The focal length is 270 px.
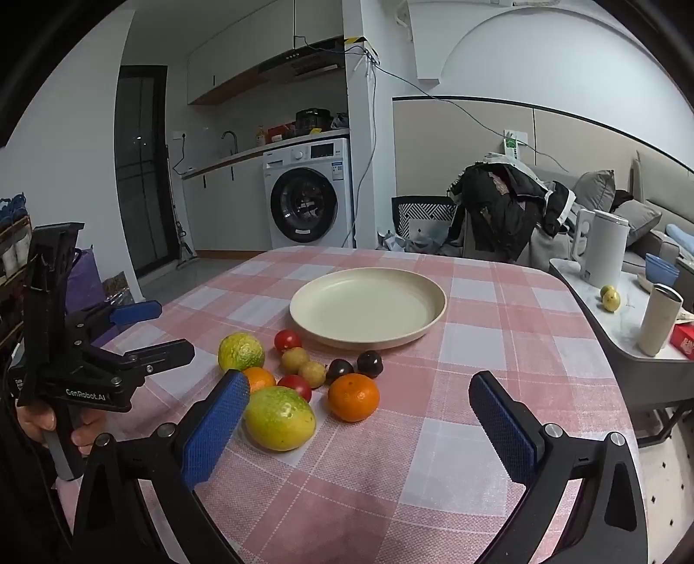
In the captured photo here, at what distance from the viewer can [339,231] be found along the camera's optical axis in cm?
157.8

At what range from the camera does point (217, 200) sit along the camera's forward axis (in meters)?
1.929

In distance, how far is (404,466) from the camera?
15.6 centimetres

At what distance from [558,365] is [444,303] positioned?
15.5 cm

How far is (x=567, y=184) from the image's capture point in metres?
1.263

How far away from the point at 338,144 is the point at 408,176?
68.9 cm

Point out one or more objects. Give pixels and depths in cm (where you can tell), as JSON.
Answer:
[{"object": "cream plate", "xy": [369, 278], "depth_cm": 41.9}, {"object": "beige cup", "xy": [659, 319]}, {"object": "white kettle", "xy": [605, 252]}]

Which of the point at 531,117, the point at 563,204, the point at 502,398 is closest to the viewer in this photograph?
the point at 502,398

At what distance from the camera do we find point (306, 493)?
13.9 cm

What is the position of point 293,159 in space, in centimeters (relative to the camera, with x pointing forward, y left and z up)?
(144.7, 40.0, 86.2)

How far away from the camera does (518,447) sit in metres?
0.061

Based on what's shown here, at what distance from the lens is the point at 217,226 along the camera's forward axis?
2.063 m

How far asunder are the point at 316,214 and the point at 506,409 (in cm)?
174.5

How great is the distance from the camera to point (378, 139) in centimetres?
141.8

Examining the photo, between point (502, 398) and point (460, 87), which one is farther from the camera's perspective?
point (460, 87)

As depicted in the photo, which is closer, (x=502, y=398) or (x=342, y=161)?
(x=502, y=398)

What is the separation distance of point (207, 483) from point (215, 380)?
0.396 ft

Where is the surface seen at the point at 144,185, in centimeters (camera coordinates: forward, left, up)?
(166.8, 196.5, 104.9)
